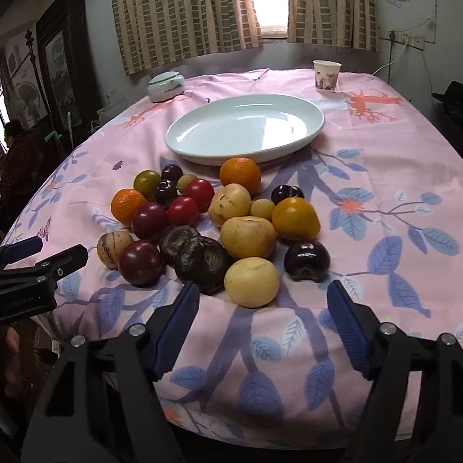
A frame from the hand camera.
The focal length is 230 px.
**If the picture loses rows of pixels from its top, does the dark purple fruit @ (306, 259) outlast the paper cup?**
yes

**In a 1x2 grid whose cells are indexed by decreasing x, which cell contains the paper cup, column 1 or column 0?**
column 0

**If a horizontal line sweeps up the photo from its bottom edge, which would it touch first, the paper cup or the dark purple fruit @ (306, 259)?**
the dark purple fruit

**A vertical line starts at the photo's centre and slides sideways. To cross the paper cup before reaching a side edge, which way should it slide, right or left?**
right

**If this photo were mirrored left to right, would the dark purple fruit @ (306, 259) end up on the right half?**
no

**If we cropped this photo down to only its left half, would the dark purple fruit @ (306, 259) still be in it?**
no

